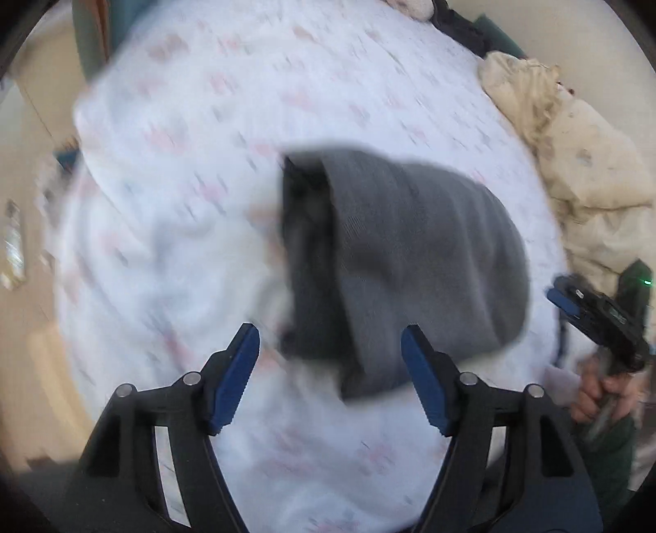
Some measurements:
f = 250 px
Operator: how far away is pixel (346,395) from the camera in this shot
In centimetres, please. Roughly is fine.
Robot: 20
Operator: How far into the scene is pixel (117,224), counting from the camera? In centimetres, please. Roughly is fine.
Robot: 15
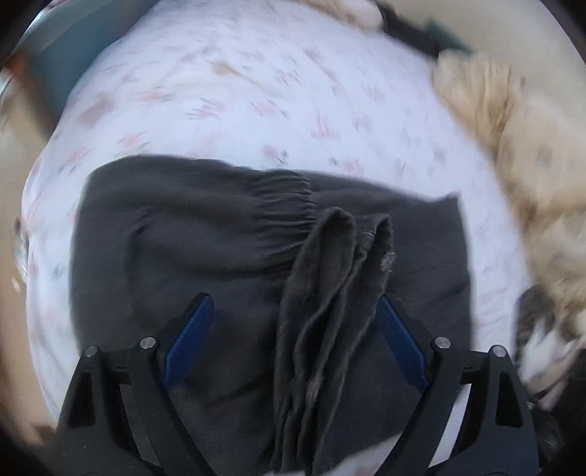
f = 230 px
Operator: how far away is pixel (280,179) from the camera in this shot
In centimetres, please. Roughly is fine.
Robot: 15
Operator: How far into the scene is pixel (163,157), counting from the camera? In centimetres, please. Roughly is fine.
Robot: 14
